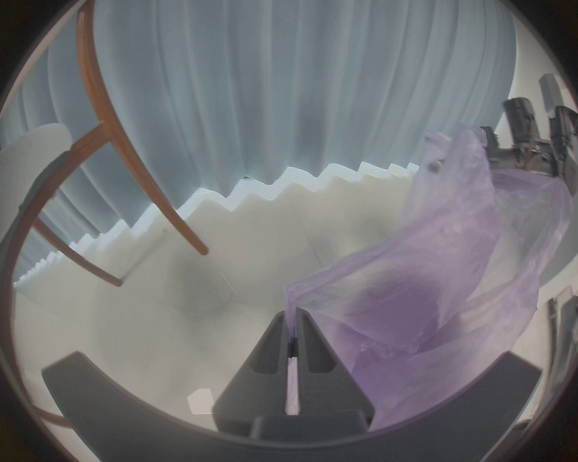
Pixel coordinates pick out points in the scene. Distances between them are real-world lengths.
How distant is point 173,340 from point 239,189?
58.4cm

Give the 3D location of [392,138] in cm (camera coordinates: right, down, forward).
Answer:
(49.9, -44.5, 59.5)

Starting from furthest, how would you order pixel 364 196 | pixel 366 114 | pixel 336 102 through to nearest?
pixel 364 196
pixel 366 114
pixel 336 102

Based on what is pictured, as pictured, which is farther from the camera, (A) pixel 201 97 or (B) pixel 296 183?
(B) pixel 296 183

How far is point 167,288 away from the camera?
1.246ft

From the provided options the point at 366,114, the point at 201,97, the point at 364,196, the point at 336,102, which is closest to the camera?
the point at 201,97

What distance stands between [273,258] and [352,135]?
0.60m

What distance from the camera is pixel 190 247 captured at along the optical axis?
46.6 cm

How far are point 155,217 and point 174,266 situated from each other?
0.28 m

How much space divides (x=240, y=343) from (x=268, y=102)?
2.063 ft

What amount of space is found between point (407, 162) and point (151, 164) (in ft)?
4.07

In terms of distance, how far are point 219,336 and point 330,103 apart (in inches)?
28.61

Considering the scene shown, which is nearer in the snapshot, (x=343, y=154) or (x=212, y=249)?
(x=212, y=249)

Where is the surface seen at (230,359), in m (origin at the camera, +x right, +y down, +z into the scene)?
(-0.137, 0.304, 0.291)

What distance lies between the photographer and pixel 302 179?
0.69 metres

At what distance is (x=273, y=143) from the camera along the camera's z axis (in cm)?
47.6

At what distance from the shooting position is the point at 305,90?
402 millimetres

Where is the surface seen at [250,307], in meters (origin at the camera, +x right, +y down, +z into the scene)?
(-0.096, 0.196, 0.372)

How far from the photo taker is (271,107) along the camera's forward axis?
0.37m

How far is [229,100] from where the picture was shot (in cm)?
37.9

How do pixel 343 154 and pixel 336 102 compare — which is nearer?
pixel 336 102

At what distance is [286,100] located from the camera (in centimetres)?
41.7

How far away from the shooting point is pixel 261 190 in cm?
63.6
